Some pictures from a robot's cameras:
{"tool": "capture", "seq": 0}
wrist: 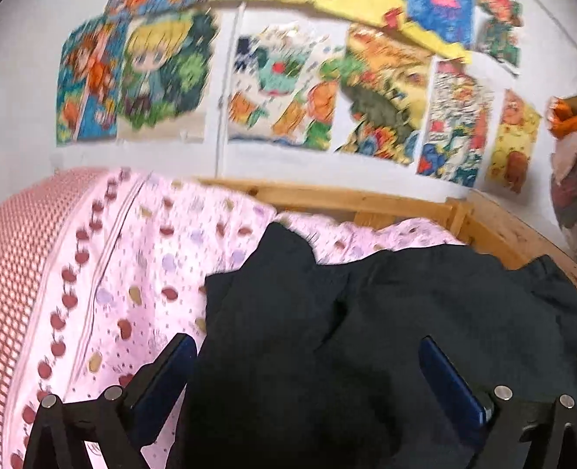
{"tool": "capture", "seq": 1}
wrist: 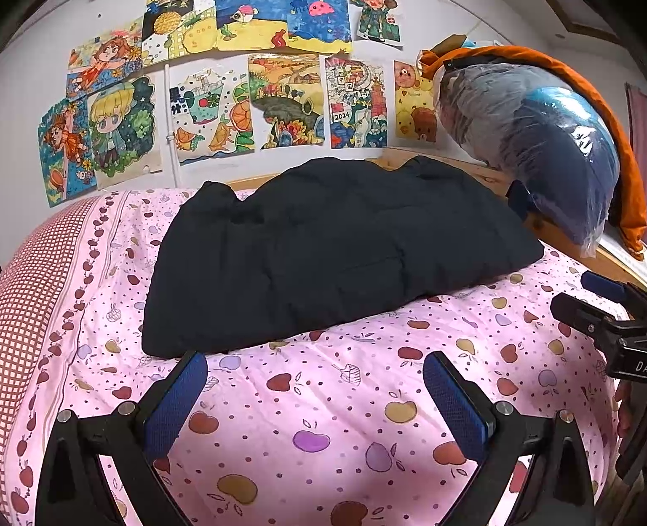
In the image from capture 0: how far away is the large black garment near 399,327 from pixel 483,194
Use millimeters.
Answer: 772 millimetres
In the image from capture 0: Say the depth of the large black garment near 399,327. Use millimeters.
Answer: 169 millimetres
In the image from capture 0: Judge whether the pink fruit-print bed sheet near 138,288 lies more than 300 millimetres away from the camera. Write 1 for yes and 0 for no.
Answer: 0
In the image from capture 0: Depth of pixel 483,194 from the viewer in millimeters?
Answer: 685 millimetres
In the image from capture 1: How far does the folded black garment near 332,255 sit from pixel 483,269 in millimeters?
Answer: 185 millimetres
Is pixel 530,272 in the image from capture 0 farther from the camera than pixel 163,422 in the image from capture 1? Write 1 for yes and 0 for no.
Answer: 1
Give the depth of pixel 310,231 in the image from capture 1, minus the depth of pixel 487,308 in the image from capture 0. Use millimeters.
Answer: 78 millimetres
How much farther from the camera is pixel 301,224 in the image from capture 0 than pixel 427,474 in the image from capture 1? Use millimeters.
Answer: 332 millimetres
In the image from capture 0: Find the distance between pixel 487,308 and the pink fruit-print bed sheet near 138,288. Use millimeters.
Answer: 323 millimetres
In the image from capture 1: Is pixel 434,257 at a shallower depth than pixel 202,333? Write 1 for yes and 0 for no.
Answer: 0
